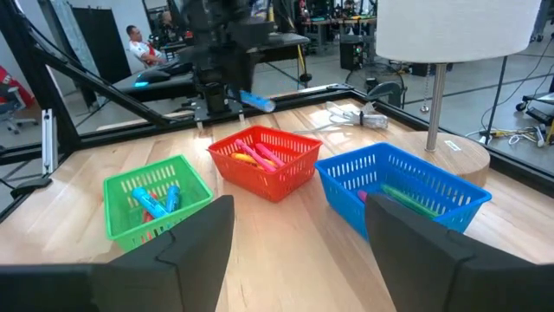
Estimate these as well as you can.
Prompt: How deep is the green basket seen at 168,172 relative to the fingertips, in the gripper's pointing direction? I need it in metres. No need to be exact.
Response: 0.30 metres

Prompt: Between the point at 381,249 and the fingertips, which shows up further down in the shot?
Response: the point at 381,249

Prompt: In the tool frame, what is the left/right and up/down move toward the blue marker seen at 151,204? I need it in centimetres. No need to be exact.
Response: left 17 centimetres, then down 13 centimetres

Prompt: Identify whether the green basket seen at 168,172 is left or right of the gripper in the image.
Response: left

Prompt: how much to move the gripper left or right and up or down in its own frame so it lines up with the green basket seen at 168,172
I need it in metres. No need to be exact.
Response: left 0.17 metres, then down 0.12 metres

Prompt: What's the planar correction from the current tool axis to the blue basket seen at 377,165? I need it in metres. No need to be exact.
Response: right 0.13 metres, then down 0.09 metres

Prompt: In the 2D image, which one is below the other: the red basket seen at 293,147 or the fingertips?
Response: the fingertips

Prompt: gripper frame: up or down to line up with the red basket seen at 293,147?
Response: down

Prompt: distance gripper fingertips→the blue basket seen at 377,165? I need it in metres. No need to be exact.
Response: 0.31 metres

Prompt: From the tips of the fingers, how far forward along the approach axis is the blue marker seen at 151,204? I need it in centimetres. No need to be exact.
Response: 23 centimetres

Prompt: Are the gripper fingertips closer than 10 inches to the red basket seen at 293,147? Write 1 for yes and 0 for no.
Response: 0

